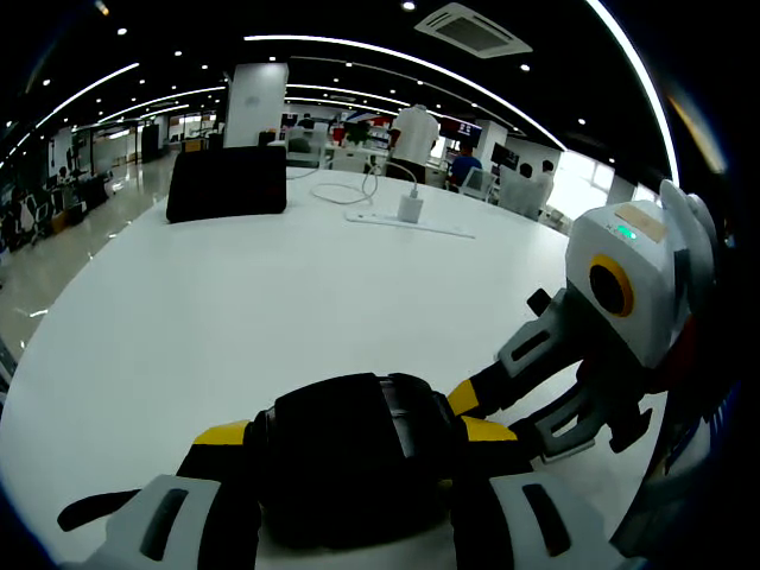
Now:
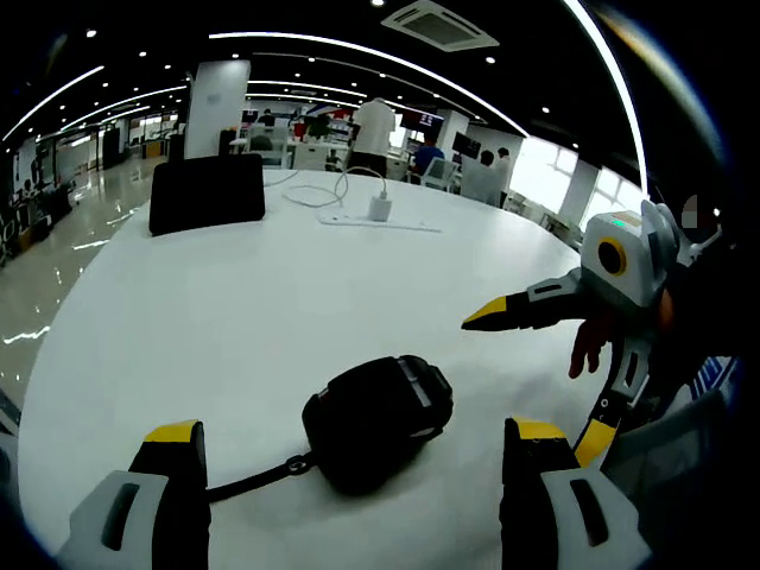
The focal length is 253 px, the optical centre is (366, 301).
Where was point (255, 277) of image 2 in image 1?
[263, 269]
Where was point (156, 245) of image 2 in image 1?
[173, 232]
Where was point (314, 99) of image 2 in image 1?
[353, 105]
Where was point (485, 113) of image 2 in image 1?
[523, 124]
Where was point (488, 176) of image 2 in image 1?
[528, 190]
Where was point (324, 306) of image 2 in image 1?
[332, 306]
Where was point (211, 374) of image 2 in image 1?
[192, 366]
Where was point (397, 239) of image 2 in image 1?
[426, 241]
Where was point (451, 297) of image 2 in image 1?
[481, 307]
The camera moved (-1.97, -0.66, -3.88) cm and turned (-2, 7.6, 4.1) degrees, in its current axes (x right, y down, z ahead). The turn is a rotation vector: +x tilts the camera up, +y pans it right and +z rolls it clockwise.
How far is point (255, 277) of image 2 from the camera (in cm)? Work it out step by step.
Match in image 1: (263, 269)
Lens distortion: small
Corrected for the turn = (263, 269) rotated by (2, -7.6, -4.1) degrees = (218, 267)
Shift in x = 218 − 255 = -37 px
Pixels from centre = 218 − 366 = -148 px
Depth = (focal length × move right − pixels from centre × move ahead) / shift = (253 × (-1.97) − (-148) × (-3.88)) / (-37) = (-498.41 − 574.24) / (-37) = -1072.65 / (-37) = 29.0 cm
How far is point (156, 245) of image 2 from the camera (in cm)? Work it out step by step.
Match in image 1: (173, 232)
Lens distortion: too large to triangulate
Estimated depth ≈ 30.3 cm
